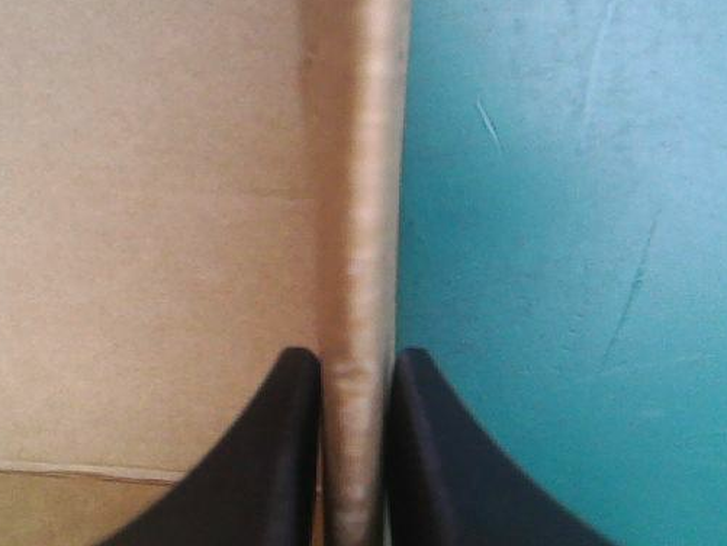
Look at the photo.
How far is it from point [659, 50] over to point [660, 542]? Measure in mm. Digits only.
128
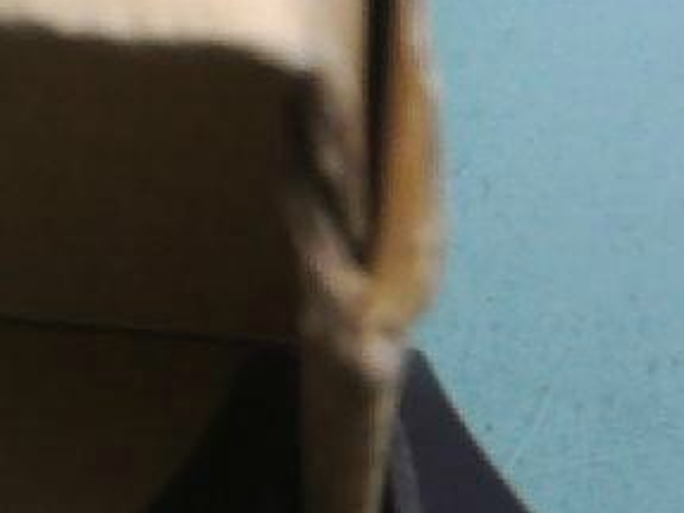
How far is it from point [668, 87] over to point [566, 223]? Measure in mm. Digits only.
54
